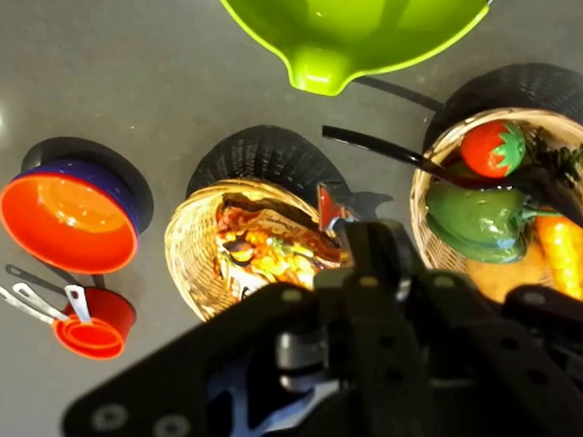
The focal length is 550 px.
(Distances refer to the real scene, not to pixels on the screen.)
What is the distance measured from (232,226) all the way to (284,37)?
0.659ft

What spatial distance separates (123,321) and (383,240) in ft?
1.906

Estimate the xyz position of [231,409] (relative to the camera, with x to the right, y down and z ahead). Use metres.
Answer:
(-0.011, 0.035, 0.102)

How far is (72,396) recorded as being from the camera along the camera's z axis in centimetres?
88.3

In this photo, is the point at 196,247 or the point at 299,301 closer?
the point at 299,301

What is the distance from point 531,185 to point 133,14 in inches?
13.48

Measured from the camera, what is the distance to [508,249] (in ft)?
1.462

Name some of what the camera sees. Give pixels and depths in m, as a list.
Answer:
- vegetables (477,222): 0.438 m
- bright packet (278,256): 0.496 m
- green bowl (256,8): 0.361 m
- packet basket (191,249): 0.535 m
- red bowl (69,218): 0.588 m

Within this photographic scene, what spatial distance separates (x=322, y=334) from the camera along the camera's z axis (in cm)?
12.2

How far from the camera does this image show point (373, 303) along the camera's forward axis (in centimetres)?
11.9

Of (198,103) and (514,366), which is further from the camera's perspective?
(198,103)

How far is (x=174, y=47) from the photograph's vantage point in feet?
1.507

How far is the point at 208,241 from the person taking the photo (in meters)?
0.541

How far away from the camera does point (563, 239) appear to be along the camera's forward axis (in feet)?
1.385

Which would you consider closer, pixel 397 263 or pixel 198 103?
pixel 397 263

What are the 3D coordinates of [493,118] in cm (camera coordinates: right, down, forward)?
(14.7, -7.3, 40.1)

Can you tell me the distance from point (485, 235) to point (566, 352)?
1.118 ft

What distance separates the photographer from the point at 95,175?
20.72 inches
